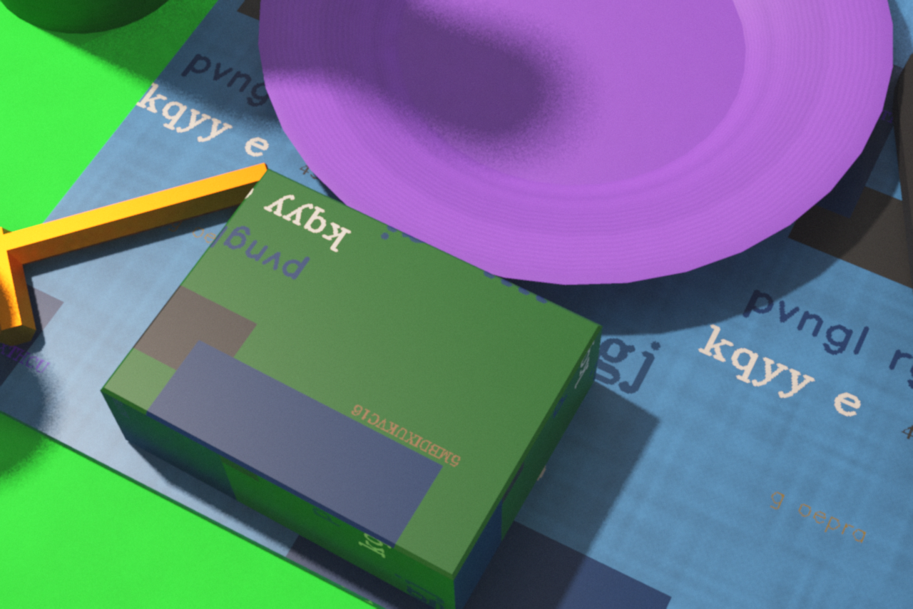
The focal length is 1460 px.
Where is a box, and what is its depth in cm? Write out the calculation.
Location: (357, 387)
Edge pixels: (181, 283), (537, 477)
Span in pixels = sqrt((537 - 181)^2 + (477 - 283)^2) = 405 px
Actual span: about 9.2 cm
Depth = focal length * actual span / span in pixels = 1460 * 9.2 / 405 = 33.2 cm
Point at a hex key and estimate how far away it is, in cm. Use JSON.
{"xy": [103, 232], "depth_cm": 36.5}
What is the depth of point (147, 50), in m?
0.404
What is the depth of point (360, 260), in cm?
33.4
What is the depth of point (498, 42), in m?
0.395
